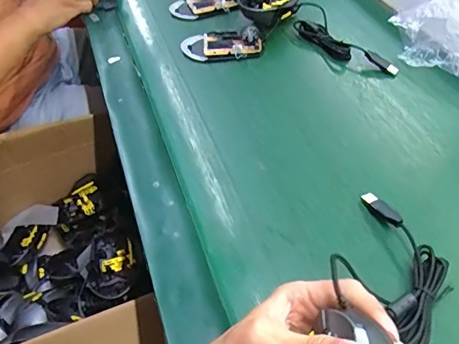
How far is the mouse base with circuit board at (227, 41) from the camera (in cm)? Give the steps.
Endpoints: (182, 52), (263, 39)
True size ≈ 11.3 cm
Size in pixels = √((263 − 182)² + (52 − 39)²) = 82 px
Focal length ≈ 440 px
Depth = focal length × true size / size in pixels = 440 × 11.3 / 82 = 60.6 cm
